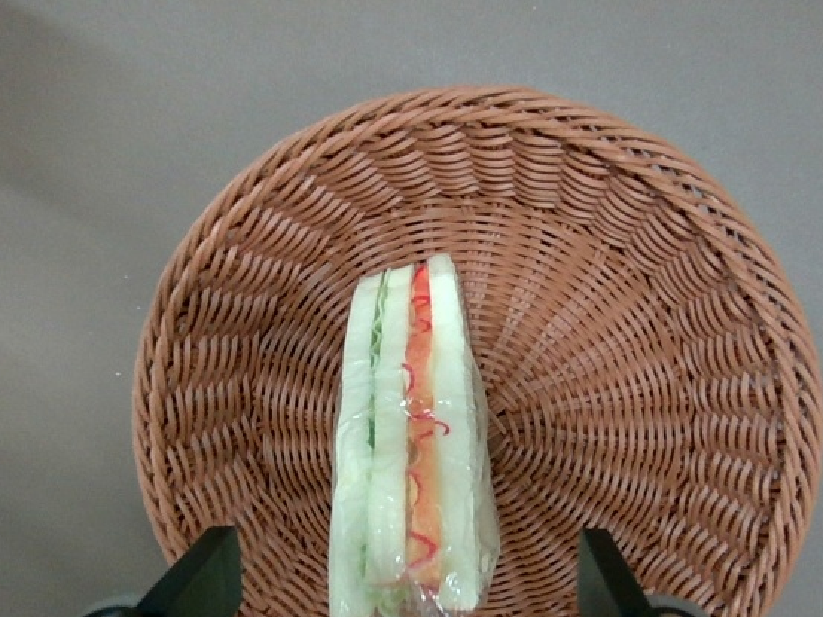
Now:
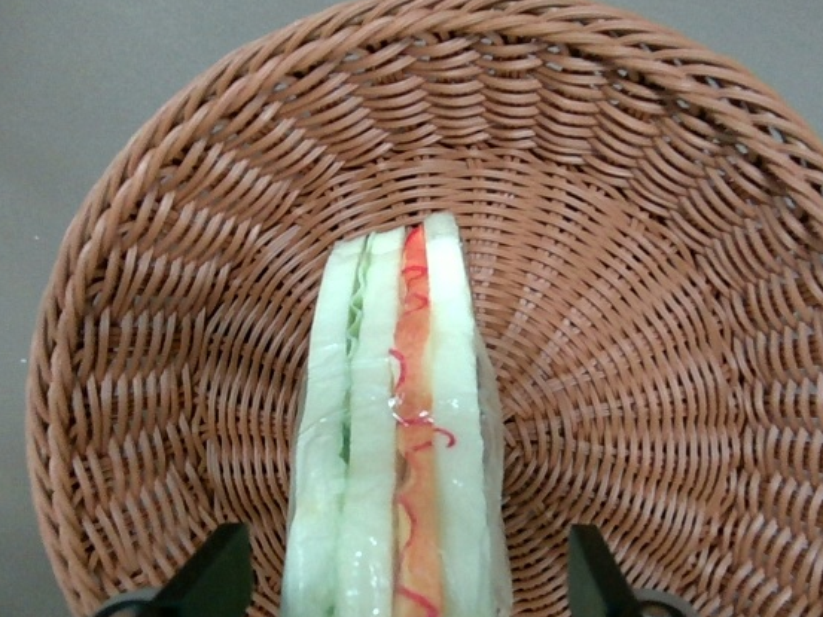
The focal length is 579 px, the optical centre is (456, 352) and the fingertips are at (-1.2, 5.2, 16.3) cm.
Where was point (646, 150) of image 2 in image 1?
[600, 199]
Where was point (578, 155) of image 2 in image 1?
[549, 201]
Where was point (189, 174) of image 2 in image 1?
[248, 232]
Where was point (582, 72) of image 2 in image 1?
[544, 145]
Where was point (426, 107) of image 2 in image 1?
[427, 171]
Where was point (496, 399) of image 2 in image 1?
[483, 399]
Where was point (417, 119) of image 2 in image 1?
[421, 179]
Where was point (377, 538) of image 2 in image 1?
[393, 496]
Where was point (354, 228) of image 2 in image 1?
[374, 264]
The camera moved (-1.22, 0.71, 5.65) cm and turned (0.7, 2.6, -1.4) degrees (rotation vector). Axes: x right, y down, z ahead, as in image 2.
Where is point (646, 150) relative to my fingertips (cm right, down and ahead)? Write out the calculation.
Match in image 1: (600, 199)
Lens distortion: small
Corrected for the turn = (600, 199) rotated by (-0.7, -2.6, 1.4) degrees = (576, 211)
Disparity in x = 576 - 646 = -70 px
Pixels from centre = 576 - 456 = 120 px
Depth = (focal length * move right - pixels from centre * move ahead) / disparity = (579 * (-1.22) - 120 * 5.65) / (-70) = (-706.38 - 678) / (-70) = -1384.38 / (-70) = 19.8 cm
Right of the camera = (x - centre x) * depth / focal length = (646 - 456) * 19.8 / 579 = 6.5 cm
Down from the camera = (y - centre y) * depth / focal length = (150 - 352) * 19.8 / 579 = -6.9 cm
Offset = (right, down, depth) - fingertips = (6.5, -6.9, 19.8) - (-1.2, 5.2, 16.3) = (7.7, -12.1, 3.5) cm
Would closing now pinch that exact spot? no
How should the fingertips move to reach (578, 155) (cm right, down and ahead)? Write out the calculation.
Match in image 1: (549, 201)
Lens distortion: small
Corrected for the turn = (549, 201) rotated by (-0.7, -2.6, 1.4) degrees = (526, 211)
Disparity in y = 211 - 155 = 56 px
Pixels from centre = 211 - 352 = -141 px
Depth = (focal length * move down - pixels from centre * move ahead) / disparity = (579 * 0.71 - (-141) * 5.65) / 56 = (411.09 - (-796.65)) / 56 = 1207.74 / 56 = 21.6 cm
Right of the camera = (x - centre x) * depth / focal length = (578 - 456) * 21.6 / 579 = 4.6 cm
Down from the camera = (y - centre y) * depth / focal length = (155 - 352) * 21.6 / 579 = -7.3 cm
Offset = (right, down, depth) - fingertips = (4.6, -7.3, 21.6) - (-1.2, 5.2, 16.3) = (5.8, -12.5, 5.3) cm
Would closing now pinch that exact spot? no
